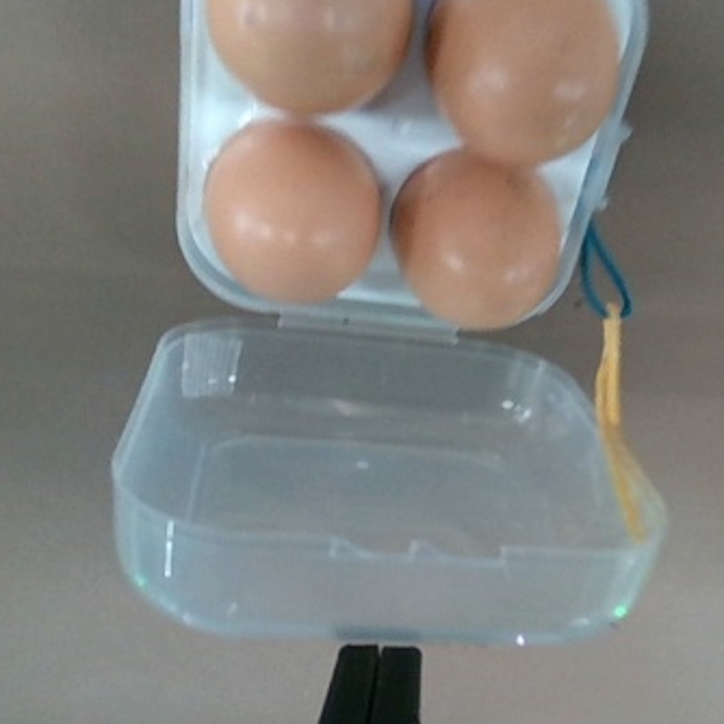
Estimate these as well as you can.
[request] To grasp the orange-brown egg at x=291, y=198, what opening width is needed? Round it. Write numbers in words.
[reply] four centimetres
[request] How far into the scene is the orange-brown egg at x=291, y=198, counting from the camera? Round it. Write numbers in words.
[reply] nineteen centimetres
